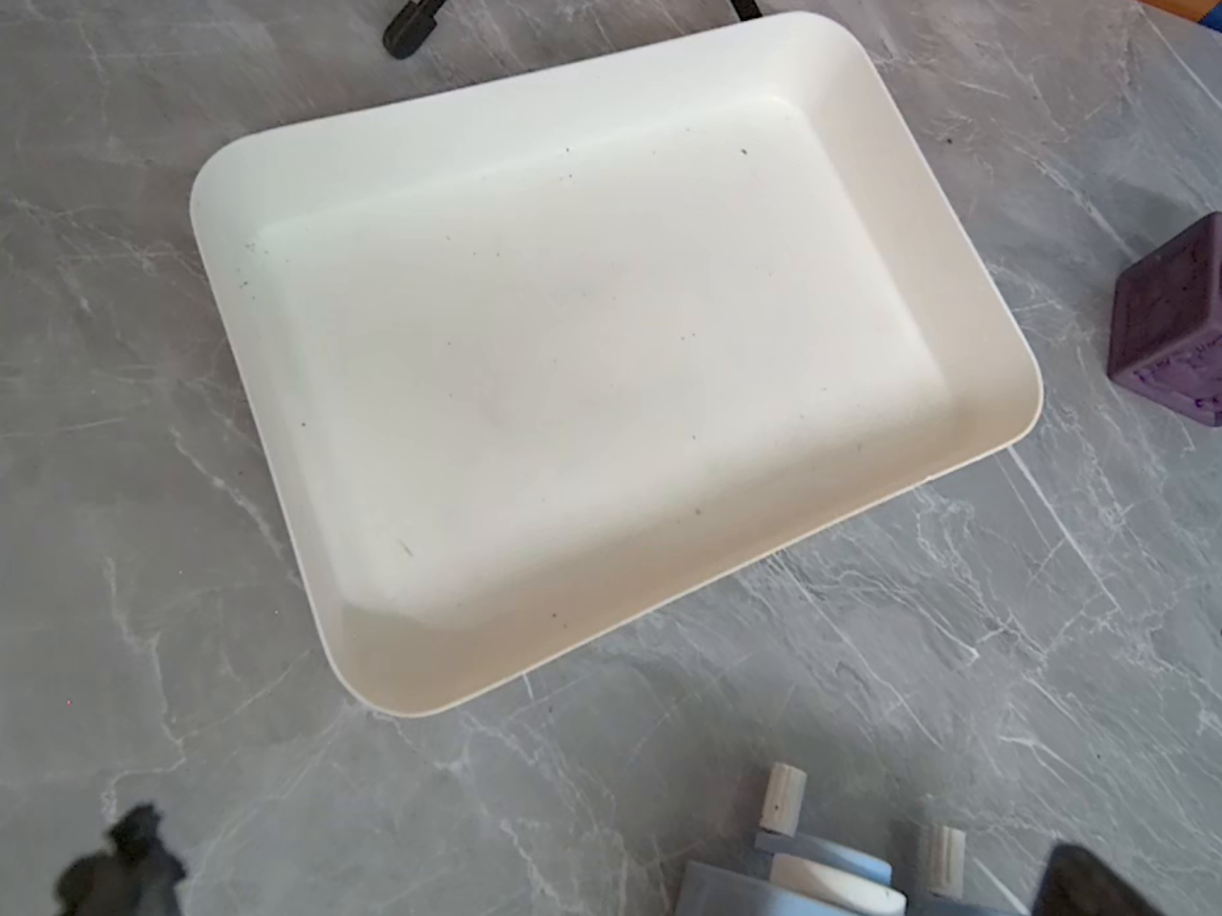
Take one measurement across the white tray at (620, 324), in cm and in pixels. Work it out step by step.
Real span ≈ 19.1 cm
Edge pixels: (544, 71), (704, 582)
Span in pixels = √((704 - 544)² + (582 - 71)²) = 535 px
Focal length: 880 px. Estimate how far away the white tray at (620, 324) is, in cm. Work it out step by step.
Depth = focal length · real span / span in pixels = 880 · 19.1 / 535 = 31.4 cm
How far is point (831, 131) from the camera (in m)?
0.395
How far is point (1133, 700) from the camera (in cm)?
34.4
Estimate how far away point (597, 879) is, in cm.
28.1
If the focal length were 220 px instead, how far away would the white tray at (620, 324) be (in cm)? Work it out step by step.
Depth = focal length · real span / span in pixels = 220 · 19.1 / 535 = 7.9 cm
